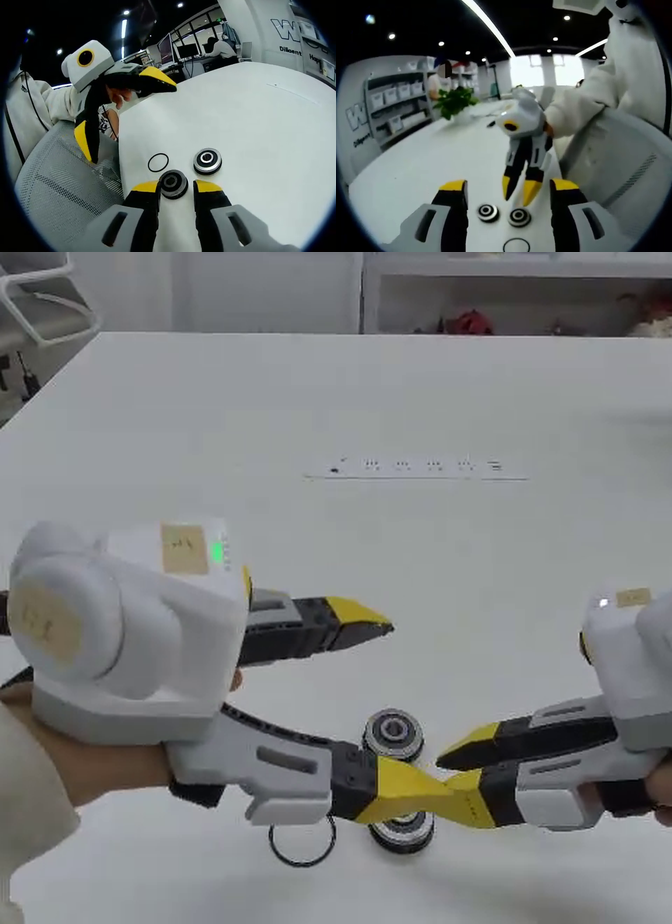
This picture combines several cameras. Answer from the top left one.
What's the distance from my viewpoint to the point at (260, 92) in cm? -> 26.9 centimeters
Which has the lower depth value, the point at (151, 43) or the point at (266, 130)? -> the point at (266, 130)
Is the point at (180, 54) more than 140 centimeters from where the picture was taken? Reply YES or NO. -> YES
